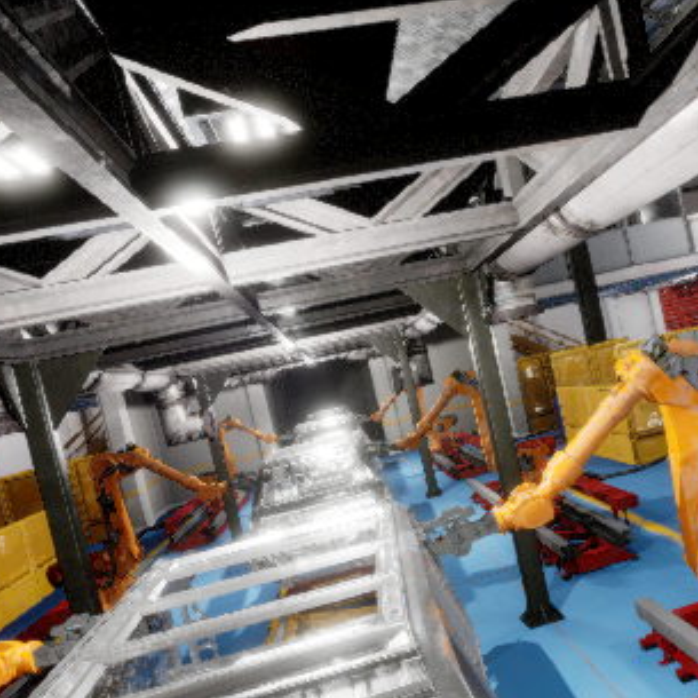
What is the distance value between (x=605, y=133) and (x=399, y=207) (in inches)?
84.0

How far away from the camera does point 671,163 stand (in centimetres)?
309

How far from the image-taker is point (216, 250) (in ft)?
14.9

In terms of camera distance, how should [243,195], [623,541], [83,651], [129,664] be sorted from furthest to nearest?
[623,541]
[129,664]
[83,651]
[243,195]

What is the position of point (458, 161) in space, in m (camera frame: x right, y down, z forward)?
(0.45, -0.73, 2.90)

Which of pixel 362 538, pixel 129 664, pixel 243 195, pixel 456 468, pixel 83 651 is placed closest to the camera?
pixel 243 195

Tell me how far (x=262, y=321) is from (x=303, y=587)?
11.4ft

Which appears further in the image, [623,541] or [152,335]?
[623,541]

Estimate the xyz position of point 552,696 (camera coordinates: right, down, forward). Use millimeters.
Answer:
(1540, 2622, 5176)

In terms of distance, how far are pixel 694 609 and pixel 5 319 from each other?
5.34m

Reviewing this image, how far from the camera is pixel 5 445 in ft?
106

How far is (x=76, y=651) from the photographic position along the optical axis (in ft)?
9.80

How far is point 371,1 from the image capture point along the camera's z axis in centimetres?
289

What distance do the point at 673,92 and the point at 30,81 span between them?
2014 mm

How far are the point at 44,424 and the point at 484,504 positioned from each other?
8015 millimetres

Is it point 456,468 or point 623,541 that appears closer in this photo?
point 623,541

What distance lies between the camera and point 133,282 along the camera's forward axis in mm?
4863

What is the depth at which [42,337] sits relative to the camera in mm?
6802

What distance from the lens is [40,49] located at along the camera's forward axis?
77.4 inches

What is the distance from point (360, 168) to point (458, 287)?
413cm

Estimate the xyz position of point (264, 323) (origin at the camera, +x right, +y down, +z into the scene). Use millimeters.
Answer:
(-765, -225, 7598)

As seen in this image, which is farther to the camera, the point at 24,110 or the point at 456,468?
the point at 456,468

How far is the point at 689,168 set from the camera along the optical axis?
307 cm
